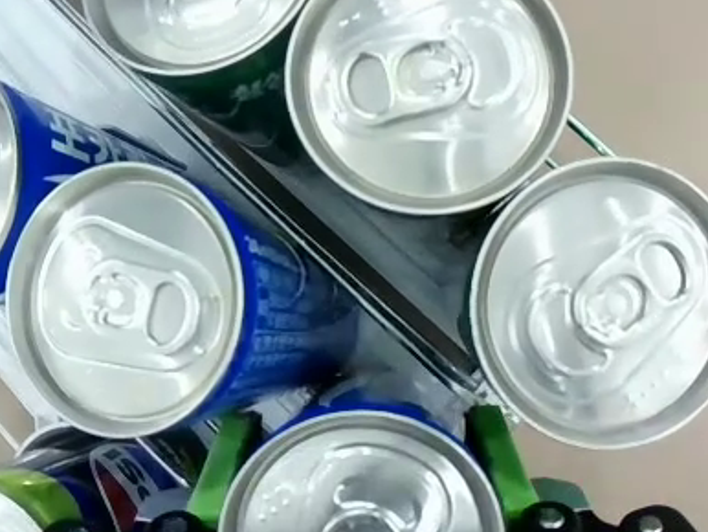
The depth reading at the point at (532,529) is 102 millimetres.
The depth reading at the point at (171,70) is 122 millimetres.
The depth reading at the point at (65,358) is 120 millimetres.
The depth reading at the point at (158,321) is 118 millimetres.
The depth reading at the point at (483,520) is 108 millimetres.
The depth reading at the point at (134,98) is 265 millimetres.
